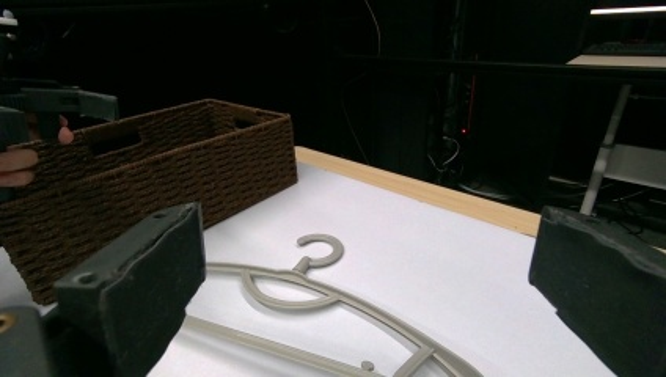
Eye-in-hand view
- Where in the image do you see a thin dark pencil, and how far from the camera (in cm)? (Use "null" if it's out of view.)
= null
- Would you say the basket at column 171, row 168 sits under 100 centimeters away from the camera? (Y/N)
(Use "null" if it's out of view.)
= Y
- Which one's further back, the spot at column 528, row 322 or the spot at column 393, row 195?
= spot at column 393, row 195
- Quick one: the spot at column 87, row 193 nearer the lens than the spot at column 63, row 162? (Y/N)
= Y
